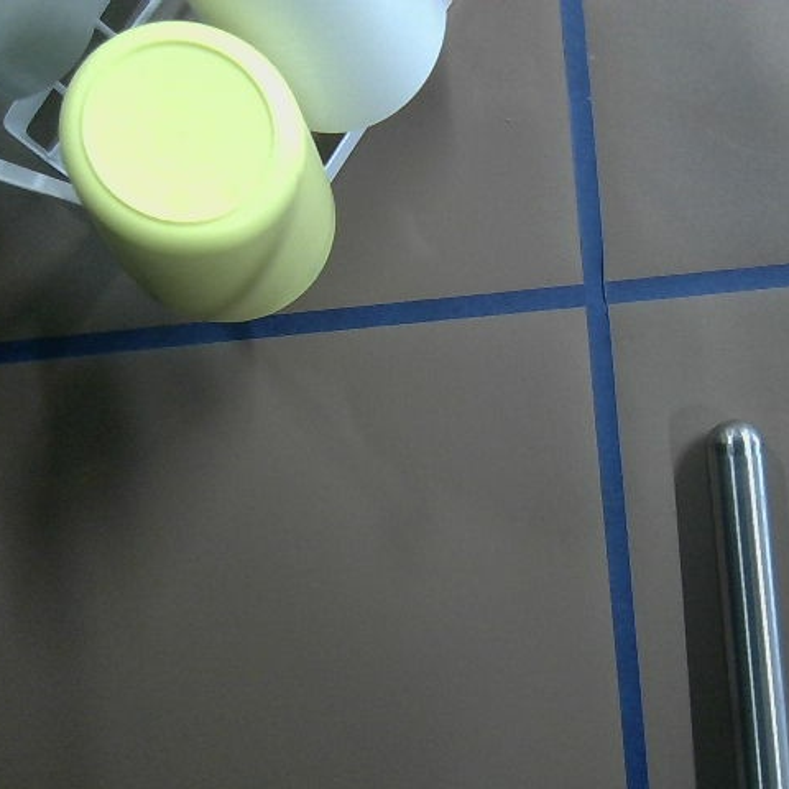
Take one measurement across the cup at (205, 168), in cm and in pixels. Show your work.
Real size ≈ 5.5 cm
Endpoints: (94, 221), (302, 123)
Size in the image = √((302 - 94)² + (221 - 123)²) = 230 px
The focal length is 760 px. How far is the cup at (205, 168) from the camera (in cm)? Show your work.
Depth = focal length × real size / size in the image = 760 × 5.5 / 230 = 18.2 cm
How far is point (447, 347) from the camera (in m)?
0.337
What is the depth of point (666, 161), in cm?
32.9
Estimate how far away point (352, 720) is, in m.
0.347
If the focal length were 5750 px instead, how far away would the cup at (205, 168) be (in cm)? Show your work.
Depth = focal length × real size / size in the image = 5750 × 5.5 / 230 = 137.5 cm
